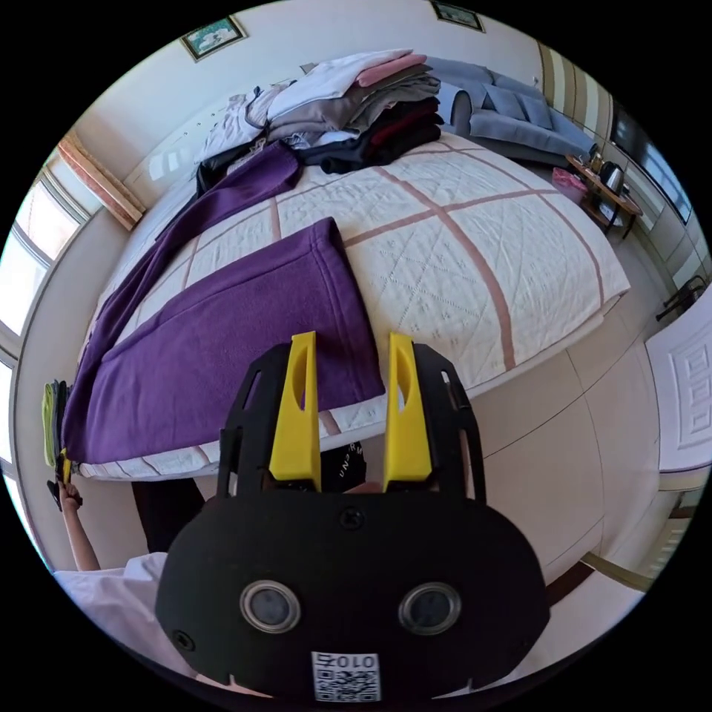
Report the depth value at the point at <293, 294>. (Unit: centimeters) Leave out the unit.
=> 15.7
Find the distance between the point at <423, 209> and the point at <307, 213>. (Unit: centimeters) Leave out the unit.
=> 14.2
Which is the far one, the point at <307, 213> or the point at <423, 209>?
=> point at <307, 213>
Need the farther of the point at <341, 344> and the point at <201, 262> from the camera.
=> point at <201, 262>
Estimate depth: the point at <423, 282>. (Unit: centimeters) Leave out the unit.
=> 15.2
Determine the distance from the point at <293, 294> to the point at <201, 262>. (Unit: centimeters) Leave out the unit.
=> 23.2
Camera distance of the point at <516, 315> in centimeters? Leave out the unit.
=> 14.0
